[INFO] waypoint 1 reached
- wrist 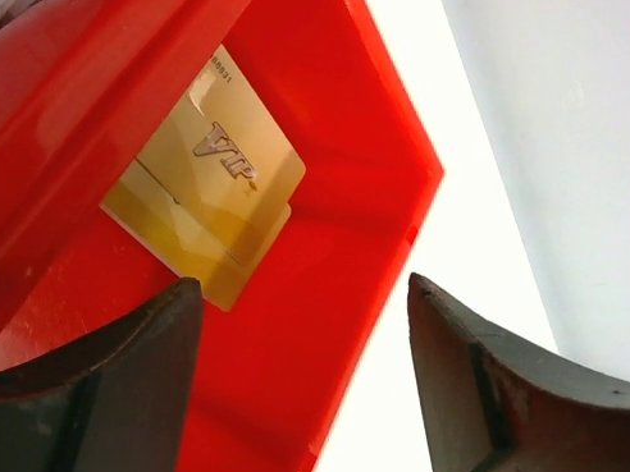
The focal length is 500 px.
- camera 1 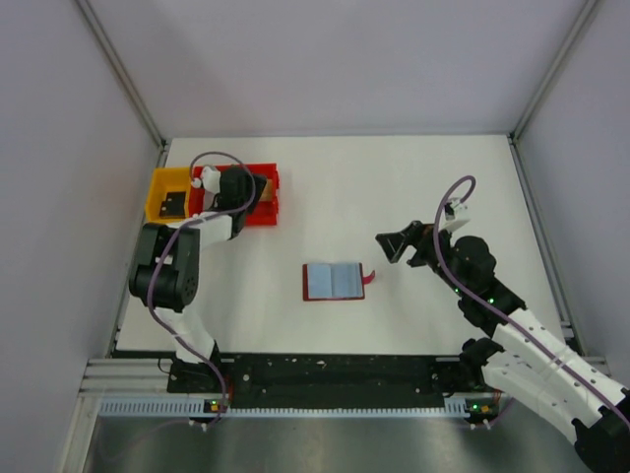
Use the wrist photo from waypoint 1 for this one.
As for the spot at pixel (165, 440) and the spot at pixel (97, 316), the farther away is the spot at pixel (97, 316).
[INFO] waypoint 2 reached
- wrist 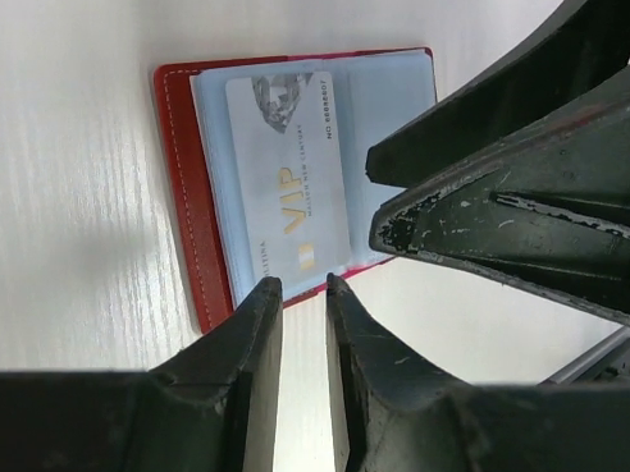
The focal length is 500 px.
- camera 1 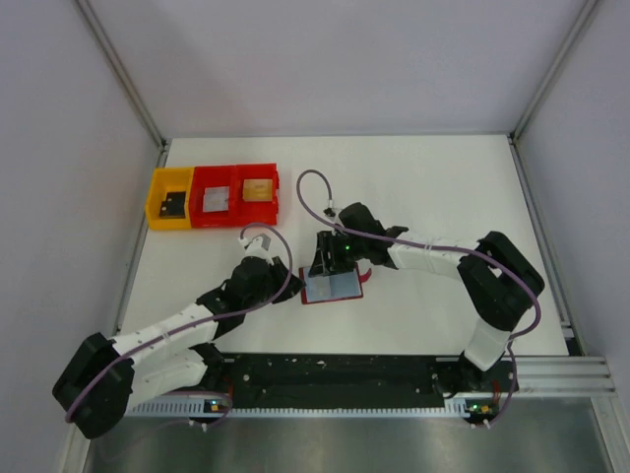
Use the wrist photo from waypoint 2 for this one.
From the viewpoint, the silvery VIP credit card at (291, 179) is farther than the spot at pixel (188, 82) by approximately 3.1 cm.
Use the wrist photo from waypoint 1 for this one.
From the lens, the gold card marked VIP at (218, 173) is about 18.8 cm away.
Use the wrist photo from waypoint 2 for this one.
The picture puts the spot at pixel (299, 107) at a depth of 20.5 cm.
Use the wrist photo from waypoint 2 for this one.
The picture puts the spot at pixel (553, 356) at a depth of 41.7 cm.
